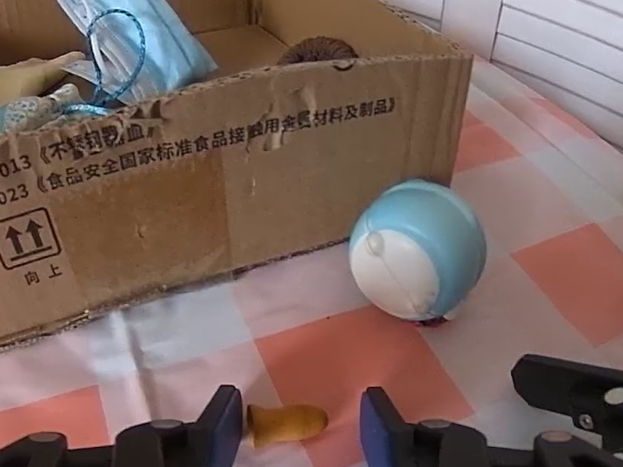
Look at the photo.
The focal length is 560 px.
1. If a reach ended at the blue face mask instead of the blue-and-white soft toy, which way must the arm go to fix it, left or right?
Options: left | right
right
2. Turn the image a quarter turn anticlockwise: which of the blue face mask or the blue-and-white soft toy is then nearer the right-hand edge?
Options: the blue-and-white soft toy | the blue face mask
the blue-and-white soft toy
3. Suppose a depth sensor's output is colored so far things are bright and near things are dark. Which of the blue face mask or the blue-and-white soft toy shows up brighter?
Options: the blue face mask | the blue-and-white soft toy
the blue face mask
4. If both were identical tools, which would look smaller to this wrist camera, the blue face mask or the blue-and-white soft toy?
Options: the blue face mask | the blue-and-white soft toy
the blue face mask
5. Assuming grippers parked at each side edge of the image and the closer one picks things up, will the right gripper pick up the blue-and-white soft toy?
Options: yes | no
yes
